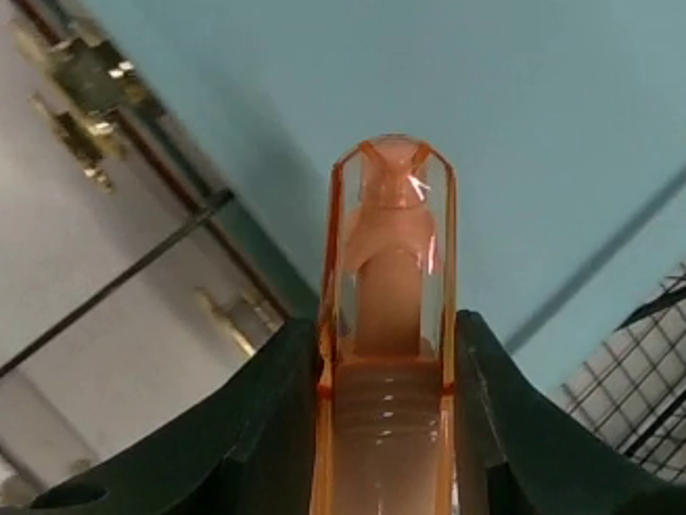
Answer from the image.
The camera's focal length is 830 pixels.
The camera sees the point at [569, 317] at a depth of 19 cm.
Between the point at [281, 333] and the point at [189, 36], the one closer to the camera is the point at [281, 333].
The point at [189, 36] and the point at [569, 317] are 10 cm apart.
